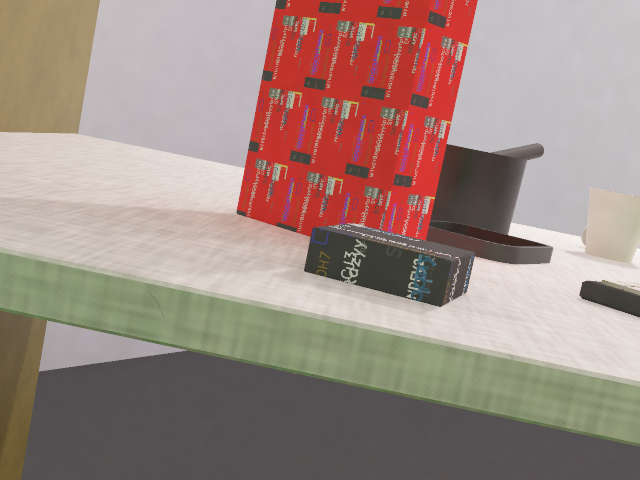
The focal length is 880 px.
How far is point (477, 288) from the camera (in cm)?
59.2
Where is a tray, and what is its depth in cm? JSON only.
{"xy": [487, 247], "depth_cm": 77.8}
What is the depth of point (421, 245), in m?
0.532
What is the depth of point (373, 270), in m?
0.503
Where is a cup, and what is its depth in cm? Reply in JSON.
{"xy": [613, 225], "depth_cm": 103.3}
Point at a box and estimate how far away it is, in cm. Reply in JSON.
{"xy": [390, 263], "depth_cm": 49.9}
